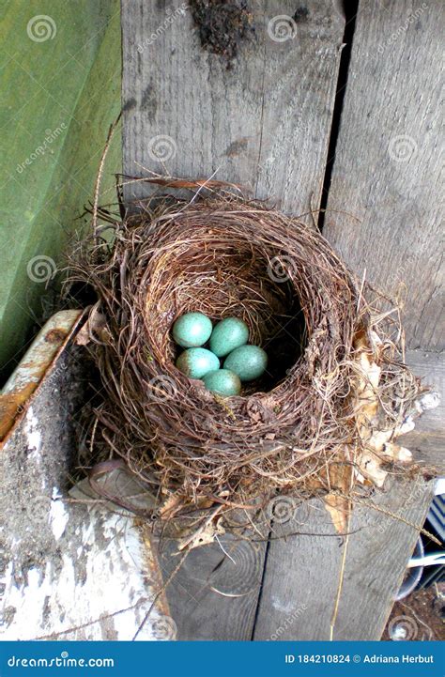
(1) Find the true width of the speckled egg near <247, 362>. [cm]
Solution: 2cm
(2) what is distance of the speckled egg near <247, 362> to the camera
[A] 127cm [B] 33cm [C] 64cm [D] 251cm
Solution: C
